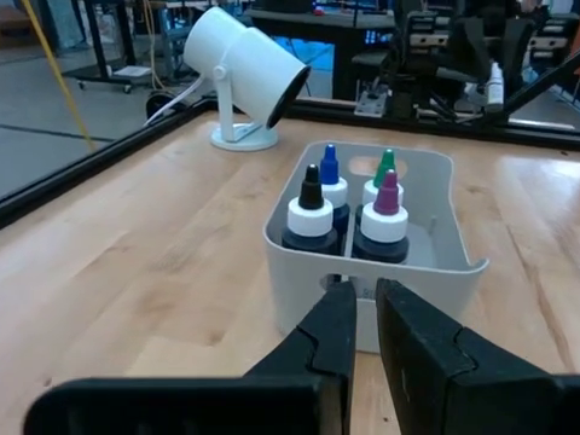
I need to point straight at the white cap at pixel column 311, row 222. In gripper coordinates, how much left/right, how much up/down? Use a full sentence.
Aligning the claw with the white cap at pixel column 311, row 222 in the gripper's own frame takes 2.0 cm left and 2.7 cm down.
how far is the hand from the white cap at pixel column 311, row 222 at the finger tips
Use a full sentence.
The distance from the fingertips to the white cap at pixel column 311, row 222 is 13.2 cm.
